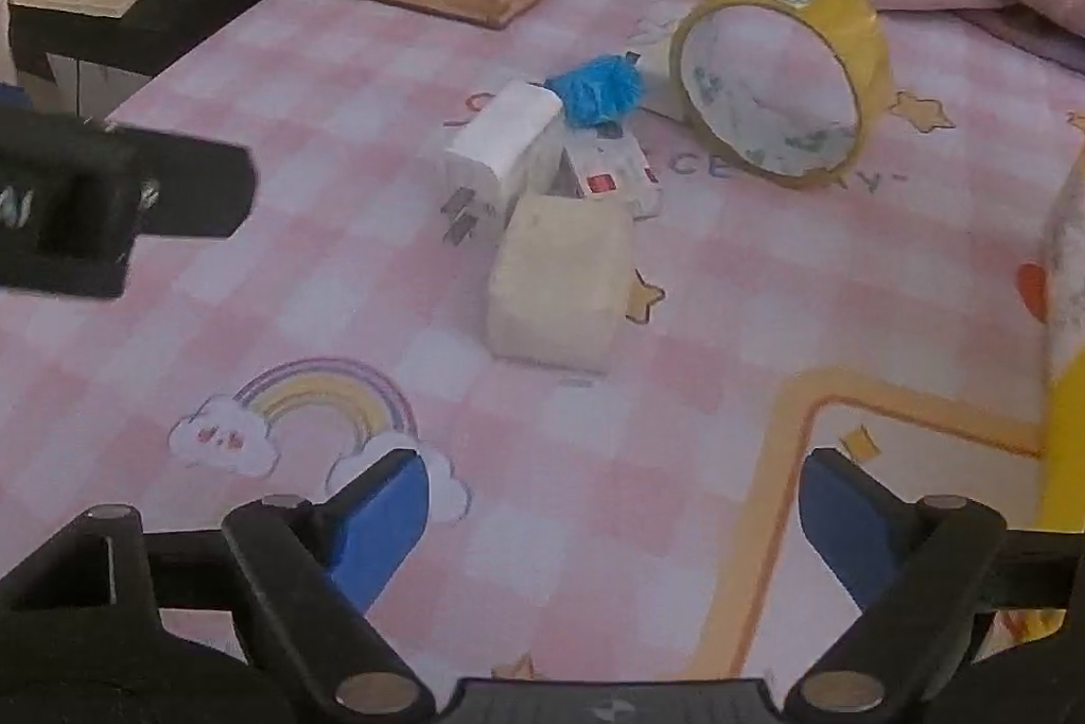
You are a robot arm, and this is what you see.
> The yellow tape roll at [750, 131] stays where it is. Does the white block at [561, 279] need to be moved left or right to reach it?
right
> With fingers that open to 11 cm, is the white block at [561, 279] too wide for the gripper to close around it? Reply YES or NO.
NO
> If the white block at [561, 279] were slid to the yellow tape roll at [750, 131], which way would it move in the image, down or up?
up
